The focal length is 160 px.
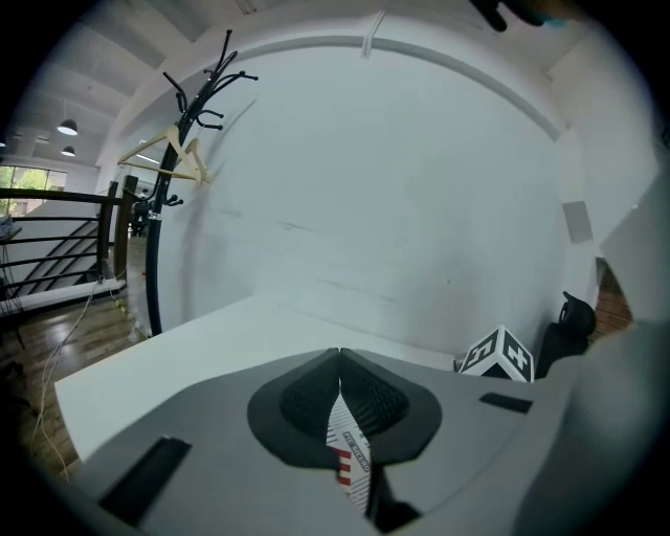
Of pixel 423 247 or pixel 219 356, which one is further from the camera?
pixel 423 247

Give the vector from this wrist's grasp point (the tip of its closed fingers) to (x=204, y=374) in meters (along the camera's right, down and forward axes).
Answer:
(-0.233, 0.125, 0.081)

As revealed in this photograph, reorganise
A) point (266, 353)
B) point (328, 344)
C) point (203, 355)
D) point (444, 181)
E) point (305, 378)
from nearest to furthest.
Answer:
point (305, 378) < point (203, 355) < point (266, 353) < point (328, 344) < point (444, 181)

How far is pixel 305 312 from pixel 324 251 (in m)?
0.22

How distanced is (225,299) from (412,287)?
72.0cm

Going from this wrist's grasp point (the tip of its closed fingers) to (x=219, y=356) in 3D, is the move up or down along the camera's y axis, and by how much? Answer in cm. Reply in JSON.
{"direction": "down", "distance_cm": 11.7}

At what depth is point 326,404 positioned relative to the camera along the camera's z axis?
82 millimetres

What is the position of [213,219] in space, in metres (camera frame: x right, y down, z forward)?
(-0.525, -0.209, 0.550)

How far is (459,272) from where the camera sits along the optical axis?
46.7 centimetres

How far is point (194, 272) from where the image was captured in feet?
1.92

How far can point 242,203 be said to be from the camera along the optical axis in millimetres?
528

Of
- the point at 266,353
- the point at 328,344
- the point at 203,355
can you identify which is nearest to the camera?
the point at 203,355

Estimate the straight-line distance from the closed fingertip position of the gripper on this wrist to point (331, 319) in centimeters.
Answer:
43.1

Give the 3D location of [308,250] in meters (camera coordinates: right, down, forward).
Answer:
(-0.097, -0.060, 0.513)

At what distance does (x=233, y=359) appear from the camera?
25.1cm

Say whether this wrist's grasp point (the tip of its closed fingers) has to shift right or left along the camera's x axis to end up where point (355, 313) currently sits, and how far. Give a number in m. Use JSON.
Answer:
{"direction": "right", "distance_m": 0.050}

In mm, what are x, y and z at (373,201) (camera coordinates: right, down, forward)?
(113, -215, 476)

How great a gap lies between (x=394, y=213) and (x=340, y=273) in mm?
260

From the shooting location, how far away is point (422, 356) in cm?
43.9

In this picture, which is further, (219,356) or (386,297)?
(386,297)

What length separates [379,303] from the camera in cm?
50.2

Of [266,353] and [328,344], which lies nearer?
[266,353]

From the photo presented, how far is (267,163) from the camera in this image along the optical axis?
50.3 cm

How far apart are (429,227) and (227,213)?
747 millimetres

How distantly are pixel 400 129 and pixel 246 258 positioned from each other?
2.429 ft

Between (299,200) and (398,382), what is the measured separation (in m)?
0.55

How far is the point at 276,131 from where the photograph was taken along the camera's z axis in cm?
48.7
